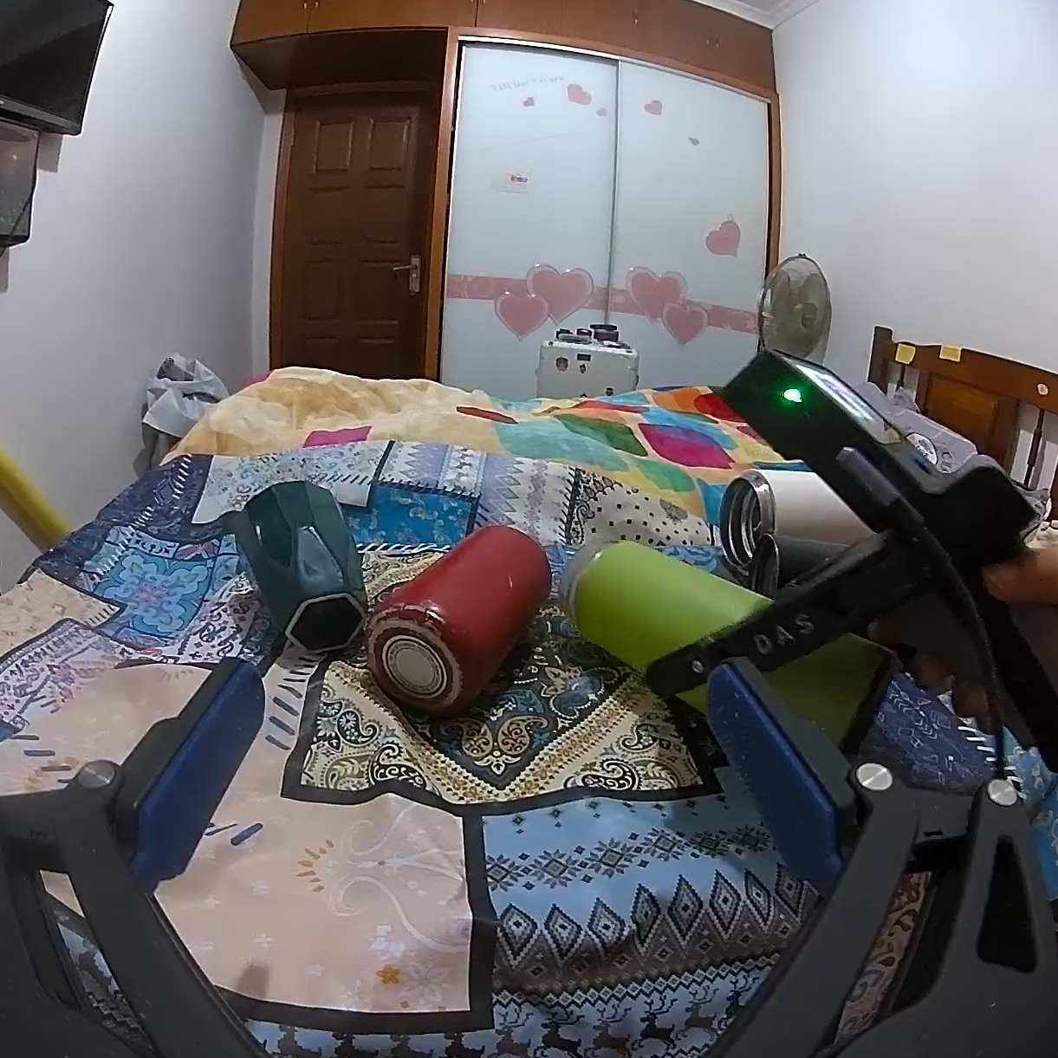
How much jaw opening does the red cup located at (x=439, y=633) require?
5.5 centimetres.

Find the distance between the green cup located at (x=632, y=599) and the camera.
25.4 centimetres.

